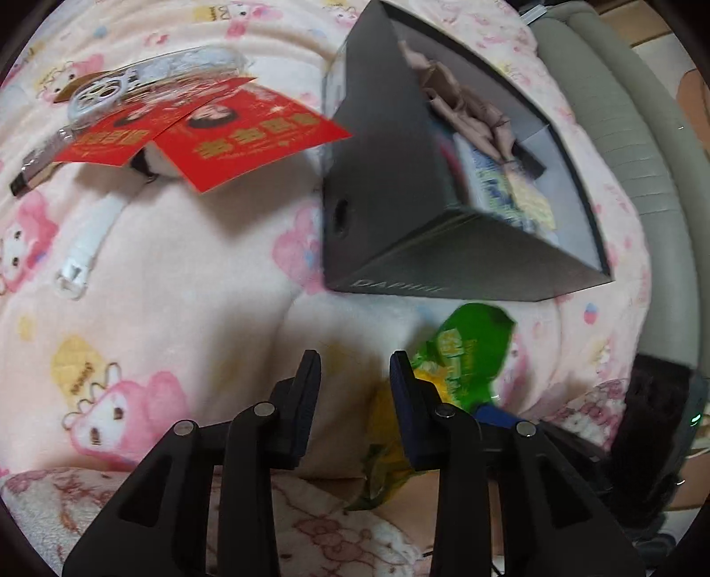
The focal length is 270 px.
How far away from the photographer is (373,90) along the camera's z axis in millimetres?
125

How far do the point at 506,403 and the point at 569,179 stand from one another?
300 mm

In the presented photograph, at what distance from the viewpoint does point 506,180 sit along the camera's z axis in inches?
9.78

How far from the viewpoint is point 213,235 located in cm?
13.7

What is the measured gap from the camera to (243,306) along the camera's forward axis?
140mm

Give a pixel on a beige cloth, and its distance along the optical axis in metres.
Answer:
[471, 111], 0.207 metres

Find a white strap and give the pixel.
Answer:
[89, 249]

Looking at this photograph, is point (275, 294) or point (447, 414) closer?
point (447, 414)

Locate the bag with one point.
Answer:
(471, 351)

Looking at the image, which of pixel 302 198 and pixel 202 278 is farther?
pixel 302 198

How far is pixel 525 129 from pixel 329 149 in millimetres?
281

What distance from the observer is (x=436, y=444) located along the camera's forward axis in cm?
6.9

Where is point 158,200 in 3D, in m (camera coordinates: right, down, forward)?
(-0.114, -0.054, 0.124)

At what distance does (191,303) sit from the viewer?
12.7cm

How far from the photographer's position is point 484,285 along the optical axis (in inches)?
6.81

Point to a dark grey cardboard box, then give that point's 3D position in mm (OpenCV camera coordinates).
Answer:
[400, 231], at (19, -24, 105)

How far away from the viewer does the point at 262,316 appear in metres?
0.144

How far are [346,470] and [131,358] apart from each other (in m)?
0.141

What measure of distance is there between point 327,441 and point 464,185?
0.220m

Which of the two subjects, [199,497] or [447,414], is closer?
[199,497]

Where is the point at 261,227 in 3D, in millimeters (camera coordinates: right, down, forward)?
(-53, -38, 151)
